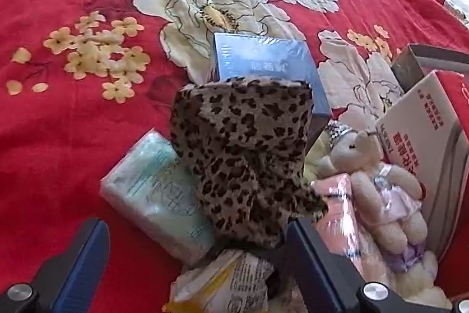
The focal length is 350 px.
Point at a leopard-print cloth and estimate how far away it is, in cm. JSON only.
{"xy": [239, 133], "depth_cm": 18.1}
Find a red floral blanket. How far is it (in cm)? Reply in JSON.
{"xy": [56, 41], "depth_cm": 26.7}
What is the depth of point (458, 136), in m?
0.21
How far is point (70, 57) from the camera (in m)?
0.26
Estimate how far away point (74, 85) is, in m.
0.25
